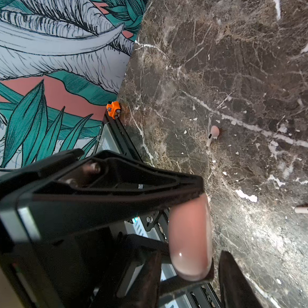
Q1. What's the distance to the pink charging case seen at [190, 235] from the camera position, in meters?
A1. 0.087 m.

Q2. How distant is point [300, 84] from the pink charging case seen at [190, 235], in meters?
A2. 0.202 m.

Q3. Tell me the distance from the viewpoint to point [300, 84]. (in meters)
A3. 0.173 m.

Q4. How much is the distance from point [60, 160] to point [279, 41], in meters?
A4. 0.257 m.

